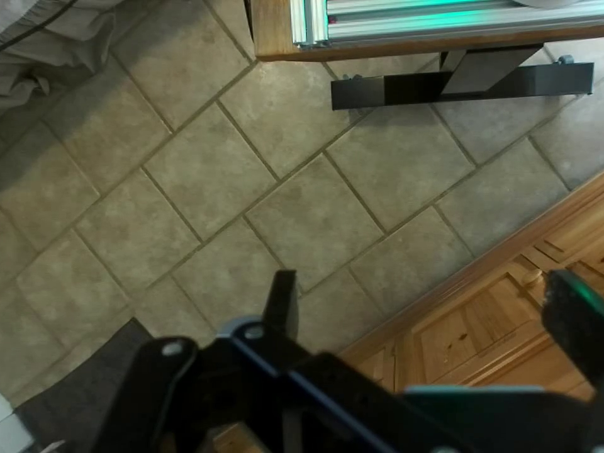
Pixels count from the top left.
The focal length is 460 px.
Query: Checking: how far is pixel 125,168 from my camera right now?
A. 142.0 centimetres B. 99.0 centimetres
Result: A
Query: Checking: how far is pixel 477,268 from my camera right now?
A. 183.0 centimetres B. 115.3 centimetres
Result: B
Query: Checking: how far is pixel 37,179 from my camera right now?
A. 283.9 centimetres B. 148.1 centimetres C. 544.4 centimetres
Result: B
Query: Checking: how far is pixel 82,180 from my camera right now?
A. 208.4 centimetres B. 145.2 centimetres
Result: B
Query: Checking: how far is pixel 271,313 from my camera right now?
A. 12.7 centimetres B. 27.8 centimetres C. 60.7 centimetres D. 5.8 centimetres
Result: A
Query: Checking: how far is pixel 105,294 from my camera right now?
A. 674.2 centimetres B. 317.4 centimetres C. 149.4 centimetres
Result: C
